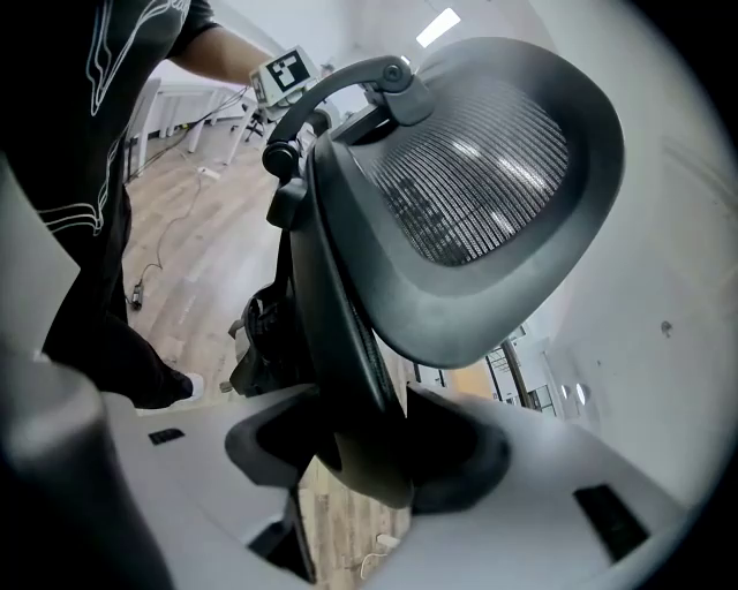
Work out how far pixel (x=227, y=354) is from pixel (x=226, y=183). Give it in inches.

approximately 62.1 in

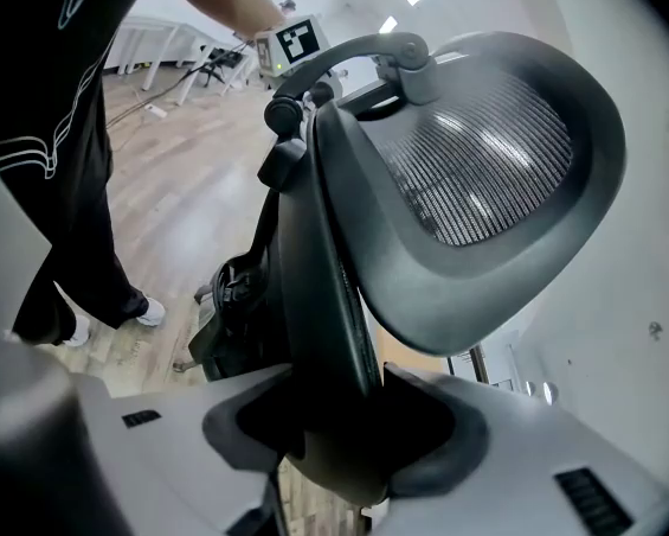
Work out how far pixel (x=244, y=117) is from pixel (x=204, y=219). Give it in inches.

approximately 76.0 in

